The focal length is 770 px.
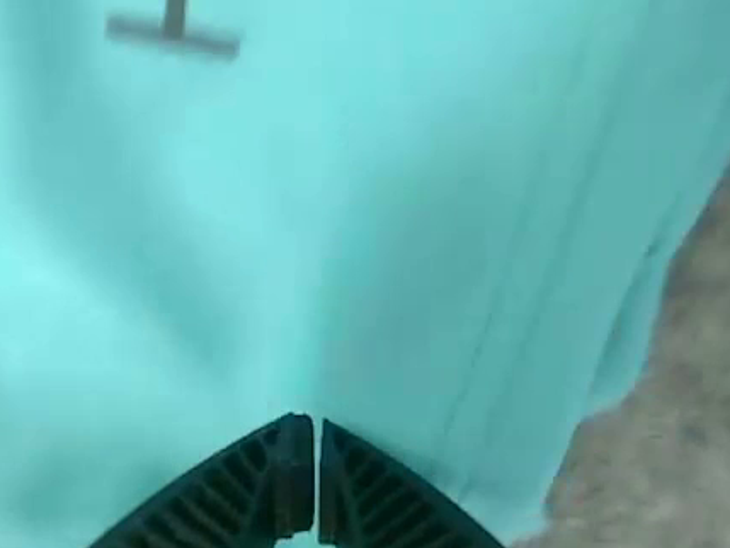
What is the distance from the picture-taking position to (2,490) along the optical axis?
16.1 cm

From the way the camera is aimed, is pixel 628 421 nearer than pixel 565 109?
No

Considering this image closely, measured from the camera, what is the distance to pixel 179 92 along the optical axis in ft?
0.427

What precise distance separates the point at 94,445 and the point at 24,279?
36 mm

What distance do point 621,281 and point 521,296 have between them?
1.7 centimetres

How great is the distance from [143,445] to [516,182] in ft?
0.282

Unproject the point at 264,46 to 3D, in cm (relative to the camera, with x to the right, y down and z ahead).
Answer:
(-1.6, -3.7, 12.7)

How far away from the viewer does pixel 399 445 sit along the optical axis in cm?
14.5

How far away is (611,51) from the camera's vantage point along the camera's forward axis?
124 millimetres

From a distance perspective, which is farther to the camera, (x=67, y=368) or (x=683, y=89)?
(x=67, y=368)

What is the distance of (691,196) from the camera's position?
0.131m

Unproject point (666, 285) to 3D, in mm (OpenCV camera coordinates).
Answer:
(54, 2, 139)

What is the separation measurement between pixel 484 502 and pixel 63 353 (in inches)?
3.40

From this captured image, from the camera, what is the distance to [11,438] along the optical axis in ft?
0.513

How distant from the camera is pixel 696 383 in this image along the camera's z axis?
0.481 feet

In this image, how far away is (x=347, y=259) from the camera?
0.140 m

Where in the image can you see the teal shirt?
(145,211)

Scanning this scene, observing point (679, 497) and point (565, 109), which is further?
point (679, 497)
